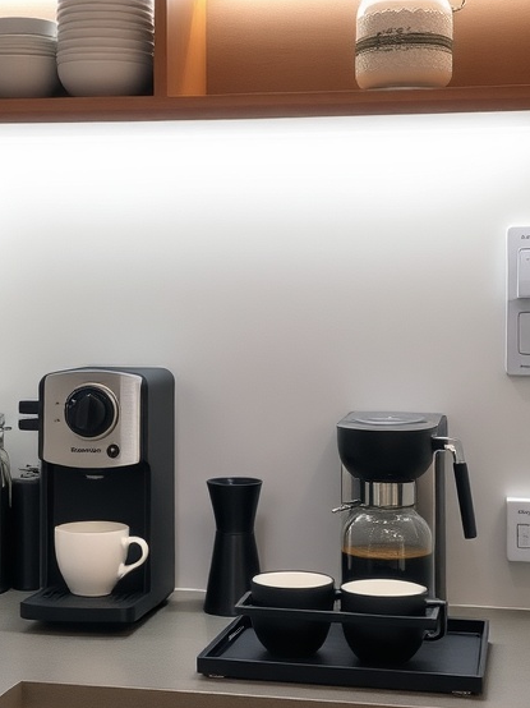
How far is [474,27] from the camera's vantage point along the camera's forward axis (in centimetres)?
209

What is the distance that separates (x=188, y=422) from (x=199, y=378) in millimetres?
78

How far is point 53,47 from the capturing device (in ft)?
6.62

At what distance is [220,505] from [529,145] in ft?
2.49

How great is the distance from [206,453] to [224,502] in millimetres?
185

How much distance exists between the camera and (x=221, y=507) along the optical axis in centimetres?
205

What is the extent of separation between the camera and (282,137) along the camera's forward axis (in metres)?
2.15

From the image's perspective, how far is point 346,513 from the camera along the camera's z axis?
6.91 feet

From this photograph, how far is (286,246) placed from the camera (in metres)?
2.18

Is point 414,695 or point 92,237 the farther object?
point 92,237

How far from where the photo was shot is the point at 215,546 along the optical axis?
2.07 metres

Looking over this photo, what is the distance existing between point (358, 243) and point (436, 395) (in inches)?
11.1

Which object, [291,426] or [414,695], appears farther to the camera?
[291,426]

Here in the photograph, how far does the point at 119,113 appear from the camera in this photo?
194cm

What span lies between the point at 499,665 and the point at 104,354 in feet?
2.87

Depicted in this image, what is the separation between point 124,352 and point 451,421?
57 cm

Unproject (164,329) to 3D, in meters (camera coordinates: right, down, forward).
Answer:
(-0.17, -0.04, 2.22)

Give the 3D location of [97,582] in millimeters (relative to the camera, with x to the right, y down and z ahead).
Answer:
(-252, 344, 1940)

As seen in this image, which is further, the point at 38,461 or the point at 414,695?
the point at 38,461

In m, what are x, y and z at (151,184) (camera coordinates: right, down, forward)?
(-0.20, -0.29, 2.22)

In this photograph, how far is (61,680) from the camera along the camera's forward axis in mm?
1642
